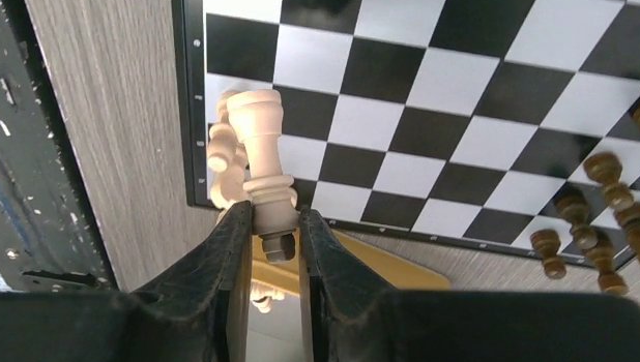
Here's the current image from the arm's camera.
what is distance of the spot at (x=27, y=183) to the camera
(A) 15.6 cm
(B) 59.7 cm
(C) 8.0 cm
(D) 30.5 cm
D
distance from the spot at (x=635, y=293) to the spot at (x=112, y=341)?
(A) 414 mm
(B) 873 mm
A
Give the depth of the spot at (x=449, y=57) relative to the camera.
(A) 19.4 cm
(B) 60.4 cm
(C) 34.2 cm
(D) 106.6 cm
A
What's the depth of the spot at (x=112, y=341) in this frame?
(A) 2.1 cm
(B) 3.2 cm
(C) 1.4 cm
B
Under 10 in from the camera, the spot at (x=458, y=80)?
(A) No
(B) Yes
B
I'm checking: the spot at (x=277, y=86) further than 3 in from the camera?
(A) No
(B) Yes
B
